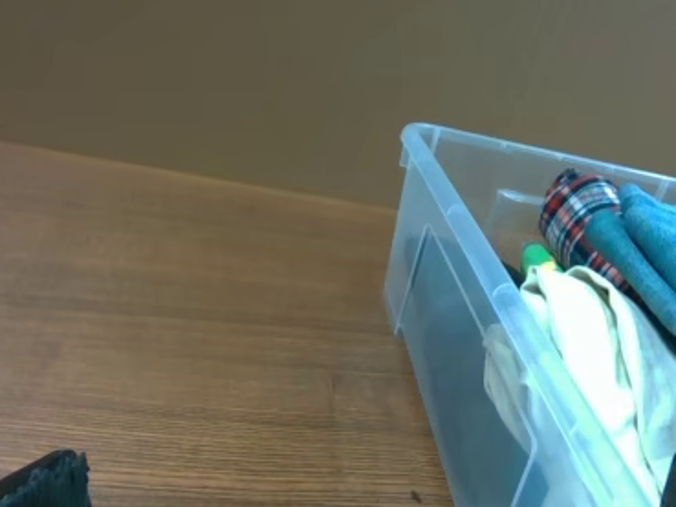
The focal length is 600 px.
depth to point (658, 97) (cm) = 59
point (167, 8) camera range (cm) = 52
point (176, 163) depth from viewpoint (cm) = 60
